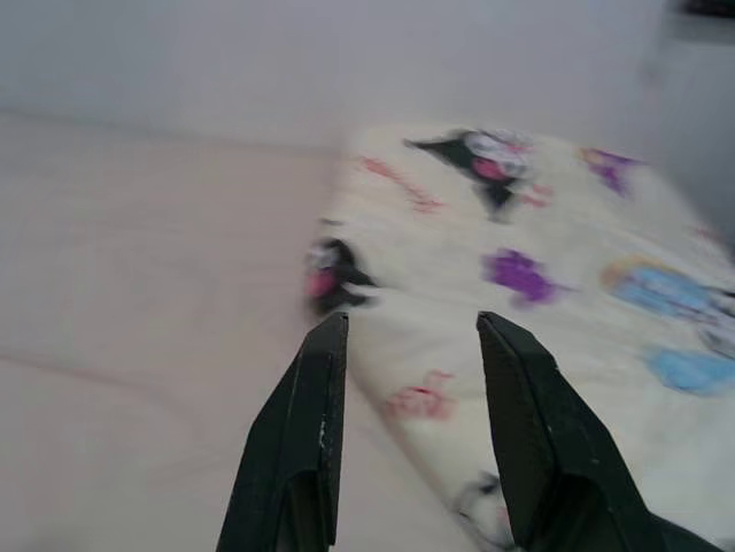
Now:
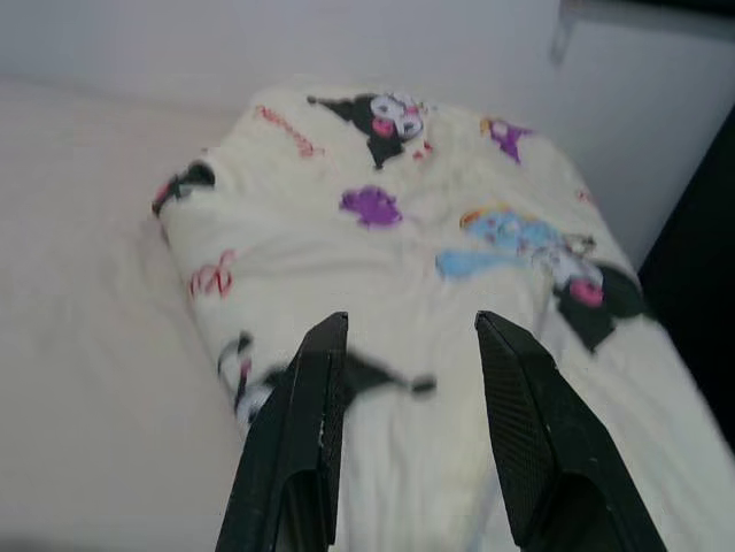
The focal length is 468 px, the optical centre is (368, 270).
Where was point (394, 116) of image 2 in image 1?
[492, 155]
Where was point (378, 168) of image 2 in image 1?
[497, 220]
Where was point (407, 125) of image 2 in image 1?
[508, 165]
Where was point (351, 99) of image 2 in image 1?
[444, 137]
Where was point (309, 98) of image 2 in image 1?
[405, 141]
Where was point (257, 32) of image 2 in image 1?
[338, 67]
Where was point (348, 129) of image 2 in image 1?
[452, 173]
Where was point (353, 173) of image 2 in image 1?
[477, 229]
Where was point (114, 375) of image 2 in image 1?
[346, 526]
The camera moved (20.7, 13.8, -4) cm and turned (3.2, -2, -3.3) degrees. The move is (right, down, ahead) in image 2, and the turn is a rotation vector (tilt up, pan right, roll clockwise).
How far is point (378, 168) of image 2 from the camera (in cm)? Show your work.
Same point in image 1: (497, 220)
Lens distortion: small
Without the rotation = (497, 220) rotated by (-3.2, 2, 3.3) degrees = (516, 254)
Shift in x = 516 - 378 = 138 px
Pixels from centre = 516 - 368 = 148 px
Depth = (focal length * move right - pixels from centre * move ahead) / shift = (468 * 20.7 - 148 * (-4)) / 138 = (9687.6 - (-592)) / 138 = 10279.6 / 138 = 74.5 cm
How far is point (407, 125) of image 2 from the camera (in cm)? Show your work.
Same point in image 1: (508, 165)
Lens distortion: small
Without the rotation = (508, 165) rotated by (-3.2, 2, 3.3) degrees = (530, 200)
Shift in x = 530 - 407 = 123 px
Pixels from centre = 530 - 368 = 162 px
Depth = (focal length * move right - pixels from centre * move ahead) / shift = (468 * 20.7 - 162 * (-4)) / 123 = (9687.6 - (-648)) / 123 = 10335.6 / 123 = 84.0 cm
